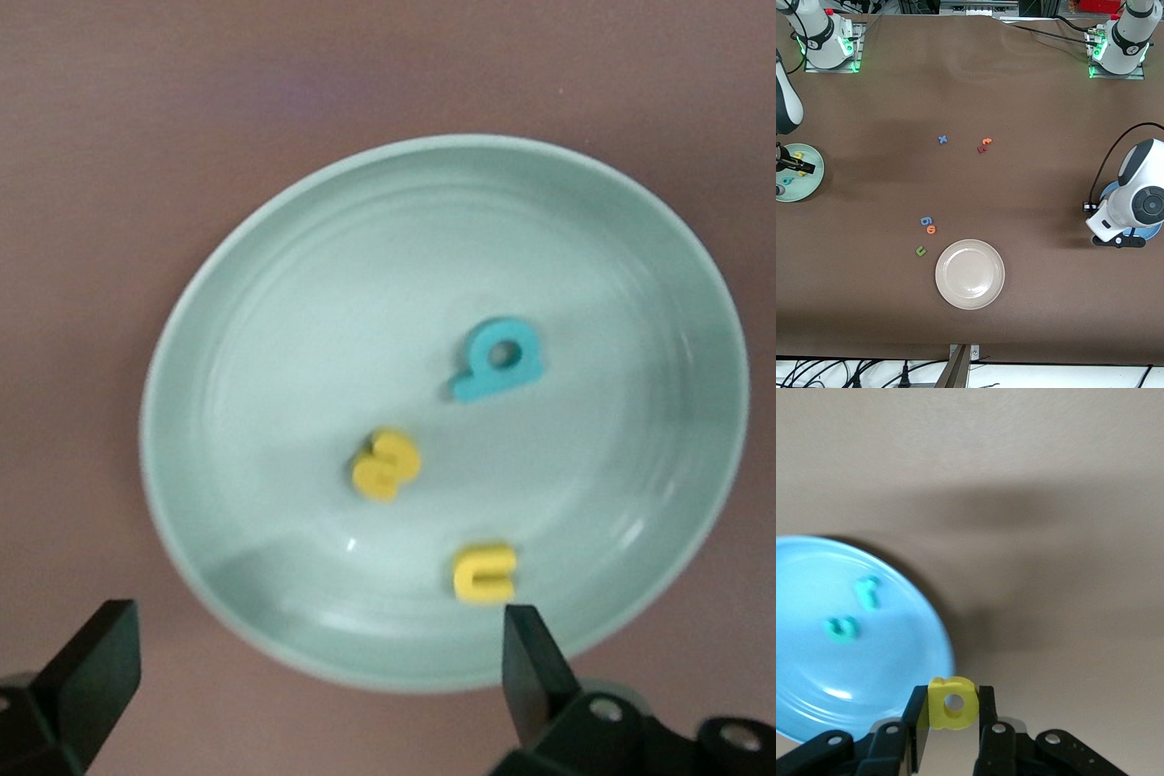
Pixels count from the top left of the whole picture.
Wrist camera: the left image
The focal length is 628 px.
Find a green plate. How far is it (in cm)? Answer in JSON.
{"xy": [251, 323], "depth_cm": 20.3}
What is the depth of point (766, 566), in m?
0.264
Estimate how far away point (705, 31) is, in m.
0.188
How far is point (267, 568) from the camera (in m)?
0.233
